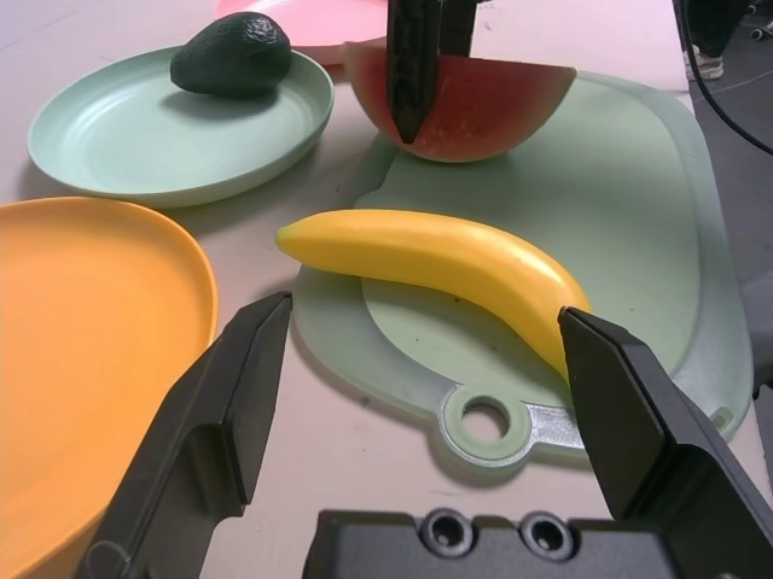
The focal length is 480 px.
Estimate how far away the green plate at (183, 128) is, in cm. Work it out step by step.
Real size: about 19.2 cm
Edges: (31, 122), (321, 134)
Size in the image = sqrt((321 - 31)^2 + (134 - 122)^2) = 290 px
Distance = focal length * real size / size in the image = 480 * 19.2 / 290 = 31.8 cm
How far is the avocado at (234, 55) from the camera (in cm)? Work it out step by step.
Real size: about 8.7 cm
Edges: (174, 55), (291, 55)
Size in the image = 291 - 174 = 117 px
Distance = focal length * real size / size in the image = 480 * 8.7 / 117 = 35.7 cm
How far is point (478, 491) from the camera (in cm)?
18.0
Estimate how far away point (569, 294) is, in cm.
20.0
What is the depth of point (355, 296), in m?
0.24
